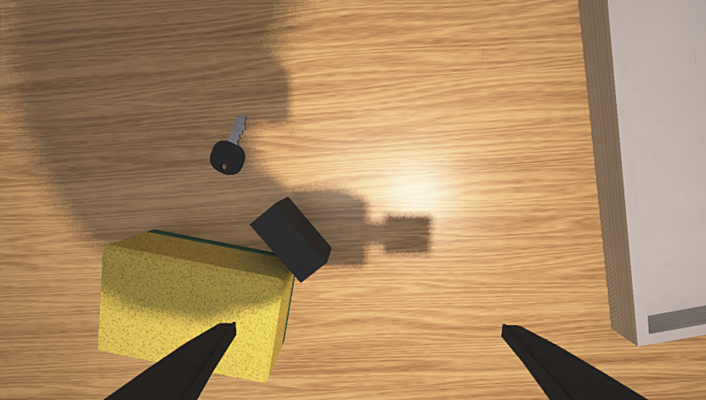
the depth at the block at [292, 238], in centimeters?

15.8 cm

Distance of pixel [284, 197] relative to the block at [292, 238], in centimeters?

3.7 cm

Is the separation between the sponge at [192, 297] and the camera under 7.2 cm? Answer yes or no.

no

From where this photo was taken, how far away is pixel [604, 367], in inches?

7.7 in

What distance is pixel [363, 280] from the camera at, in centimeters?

19.1 cm

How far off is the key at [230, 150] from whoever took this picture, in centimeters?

17.8 cm

